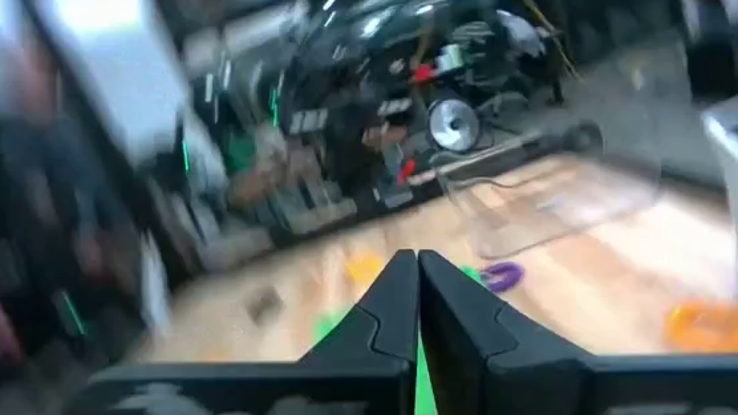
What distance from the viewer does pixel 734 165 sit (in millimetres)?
251

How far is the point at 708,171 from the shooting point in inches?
18.41

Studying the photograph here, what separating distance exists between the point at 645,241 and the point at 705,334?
0.142m

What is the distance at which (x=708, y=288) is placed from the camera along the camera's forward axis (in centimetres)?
33.3

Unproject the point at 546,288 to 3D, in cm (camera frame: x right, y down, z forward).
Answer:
(17.3, 7.9, 41.6)

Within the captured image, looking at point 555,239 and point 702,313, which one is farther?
point 555,239

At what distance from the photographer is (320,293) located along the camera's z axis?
599mm

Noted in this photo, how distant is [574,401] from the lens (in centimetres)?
3.6

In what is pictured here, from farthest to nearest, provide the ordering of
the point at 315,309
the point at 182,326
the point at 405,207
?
1. the point at 405,207
2. the point at 182,326
3. the point at 315,309

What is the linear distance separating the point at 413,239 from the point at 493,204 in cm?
13.4

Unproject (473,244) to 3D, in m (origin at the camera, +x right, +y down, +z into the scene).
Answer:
(0.135, 0.048, 0.556)

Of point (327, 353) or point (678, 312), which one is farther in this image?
point (678, 312)

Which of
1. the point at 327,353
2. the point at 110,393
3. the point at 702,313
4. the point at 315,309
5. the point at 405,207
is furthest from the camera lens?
the point at 405,207

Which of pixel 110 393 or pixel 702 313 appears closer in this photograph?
pixel 110 393

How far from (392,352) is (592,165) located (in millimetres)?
682

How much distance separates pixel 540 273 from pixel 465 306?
405mm

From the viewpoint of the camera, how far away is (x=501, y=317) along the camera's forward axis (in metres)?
0.069

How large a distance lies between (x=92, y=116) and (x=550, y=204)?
73.3cm

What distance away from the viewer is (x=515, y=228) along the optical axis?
1.810 feet

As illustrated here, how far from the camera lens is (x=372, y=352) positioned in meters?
0.061

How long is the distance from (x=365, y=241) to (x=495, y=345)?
65.5 centimetres

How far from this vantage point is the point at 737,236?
0.905ft

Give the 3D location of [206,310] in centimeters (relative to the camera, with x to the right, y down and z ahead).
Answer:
(-26.0, 16.6, 70.4)
